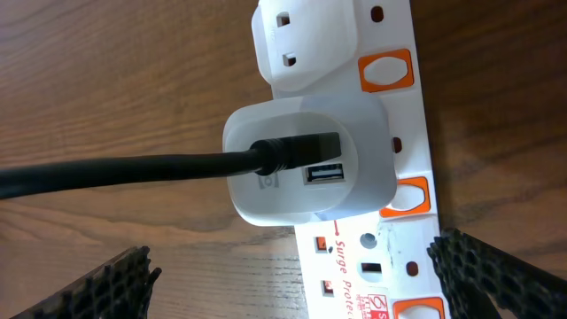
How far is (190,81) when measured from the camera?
7.52 inches

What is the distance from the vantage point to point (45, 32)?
248mm

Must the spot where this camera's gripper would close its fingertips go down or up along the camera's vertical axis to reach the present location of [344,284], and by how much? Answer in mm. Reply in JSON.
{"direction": "down", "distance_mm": 27}

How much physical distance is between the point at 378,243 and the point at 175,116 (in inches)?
6.01

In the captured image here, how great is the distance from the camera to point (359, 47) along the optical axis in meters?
0.120

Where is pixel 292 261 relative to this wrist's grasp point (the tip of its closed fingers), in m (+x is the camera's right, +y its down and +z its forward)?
(0.008, 0.029, 0.082)

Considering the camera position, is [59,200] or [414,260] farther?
[59,200]

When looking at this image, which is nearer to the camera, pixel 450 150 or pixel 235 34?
pixel 450 150

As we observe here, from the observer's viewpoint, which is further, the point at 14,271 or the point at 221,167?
the point at 14,271

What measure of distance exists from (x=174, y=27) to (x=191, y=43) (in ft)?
0.063

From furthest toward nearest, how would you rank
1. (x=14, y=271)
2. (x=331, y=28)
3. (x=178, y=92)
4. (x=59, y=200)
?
(x=14, y=271), (x=59, y=200), (x=178, y=92), (x=331, y=28)

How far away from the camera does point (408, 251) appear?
12.7 cm

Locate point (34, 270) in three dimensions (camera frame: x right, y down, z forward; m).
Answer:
(-0.266, 0.121, 0.307)

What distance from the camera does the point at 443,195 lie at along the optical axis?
13.8 centimetres

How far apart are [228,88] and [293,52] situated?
64mm

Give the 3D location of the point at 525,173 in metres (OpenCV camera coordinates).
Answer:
(0.108, 0.007, 0.125)

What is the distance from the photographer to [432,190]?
0.124 m

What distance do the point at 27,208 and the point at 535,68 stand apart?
42.0 centimetres

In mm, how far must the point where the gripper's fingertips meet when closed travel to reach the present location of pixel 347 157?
42

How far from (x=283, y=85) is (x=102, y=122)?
0.580ft

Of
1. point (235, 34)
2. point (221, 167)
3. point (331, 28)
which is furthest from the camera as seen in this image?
point (235, 34)

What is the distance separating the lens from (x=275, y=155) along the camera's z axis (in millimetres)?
67

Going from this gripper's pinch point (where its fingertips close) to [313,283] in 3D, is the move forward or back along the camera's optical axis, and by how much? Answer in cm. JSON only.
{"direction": "forward", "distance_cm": 5.1}

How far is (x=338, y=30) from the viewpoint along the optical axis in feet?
0.395

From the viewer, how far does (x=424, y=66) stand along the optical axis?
0.135 meters

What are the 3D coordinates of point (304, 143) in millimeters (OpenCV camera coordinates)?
(6, -4, 74)

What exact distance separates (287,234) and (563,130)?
139mm
